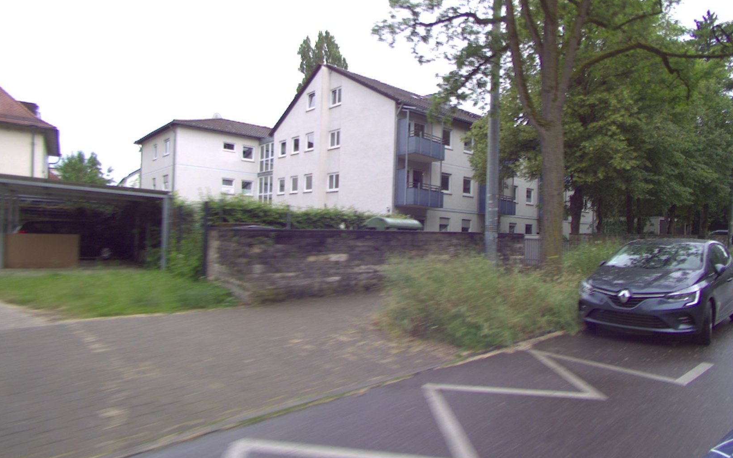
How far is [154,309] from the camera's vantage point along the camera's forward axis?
7.32 m

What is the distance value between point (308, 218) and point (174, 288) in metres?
4.95

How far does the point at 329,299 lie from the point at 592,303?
4.65 metres

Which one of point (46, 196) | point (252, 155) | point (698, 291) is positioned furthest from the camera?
point (252, 155)

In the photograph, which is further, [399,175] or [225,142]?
[225,142]

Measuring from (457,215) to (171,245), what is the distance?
65.1ft

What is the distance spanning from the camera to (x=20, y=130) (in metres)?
29.2

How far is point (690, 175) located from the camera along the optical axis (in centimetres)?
2310

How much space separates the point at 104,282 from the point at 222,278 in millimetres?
2391

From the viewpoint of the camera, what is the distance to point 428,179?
27.3 m

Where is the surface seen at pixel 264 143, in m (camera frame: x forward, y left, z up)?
(36.60, 8.41, 6.74)

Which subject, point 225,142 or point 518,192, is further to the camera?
point 225,142

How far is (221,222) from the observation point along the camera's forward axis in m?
10.9

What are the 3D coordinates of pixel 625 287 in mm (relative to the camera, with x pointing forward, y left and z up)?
(6479, -3768, -817)

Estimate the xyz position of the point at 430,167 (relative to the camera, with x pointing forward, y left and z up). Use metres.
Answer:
(27.31, -3.94, 3.60)

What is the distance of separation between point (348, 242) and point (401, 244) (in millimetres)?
1629

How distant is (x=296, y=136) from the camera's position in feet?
107

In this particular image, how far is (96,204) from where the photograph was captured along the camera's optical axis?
1991 cm

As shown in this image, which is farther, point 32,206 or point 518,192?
point 518,192

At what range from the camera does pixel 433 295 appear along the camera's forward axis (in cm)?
665

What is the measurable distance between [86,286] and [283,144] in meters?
31.3

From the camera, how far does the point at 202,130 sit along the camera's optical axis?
112 feet

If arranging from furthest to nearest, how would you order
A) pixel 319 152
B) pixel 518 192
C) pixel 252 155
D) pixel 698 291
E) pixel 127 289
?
pixel 252 155, pixel 518 192, pixel 319 152, pixel 127 289, pixel 698 291
